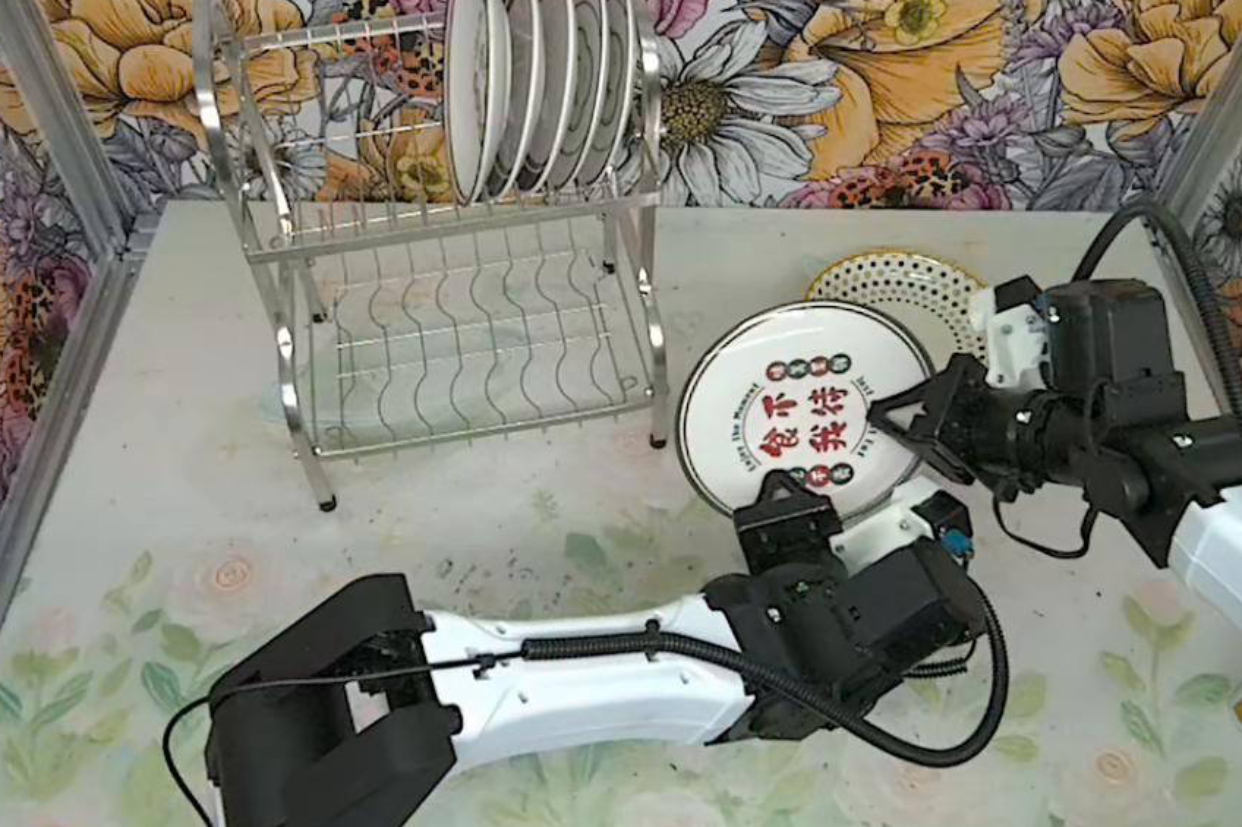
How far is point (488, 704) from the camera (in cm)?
48.1
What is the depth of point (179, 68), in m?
1.129
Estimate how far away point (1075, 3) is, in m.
1.074
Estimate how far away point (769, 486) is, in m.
0.807
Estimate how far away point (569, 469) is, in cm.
103.0
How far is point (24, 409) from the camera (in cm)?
110.1
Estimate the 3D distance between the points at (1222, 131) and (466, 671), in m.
1.041
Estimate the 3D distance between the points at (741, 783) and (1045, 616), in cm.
30.0
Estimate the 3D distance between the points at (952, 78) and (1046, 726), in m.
0.630
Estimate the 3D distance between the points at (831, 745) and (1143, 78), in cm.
74.7
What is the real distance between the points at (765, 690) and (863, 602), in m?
0.087
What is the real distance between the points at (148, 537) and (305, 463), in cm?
17.2
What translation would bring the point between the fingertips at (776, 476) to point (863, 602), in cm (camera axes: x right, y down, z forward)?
1.6, 4.2, -20.4
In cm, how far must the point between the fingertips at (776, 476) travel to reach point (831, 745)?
23.0
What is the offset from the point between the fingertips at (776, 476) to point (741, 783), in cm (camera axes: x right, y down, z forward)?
-2.3, 23.9, 2.7
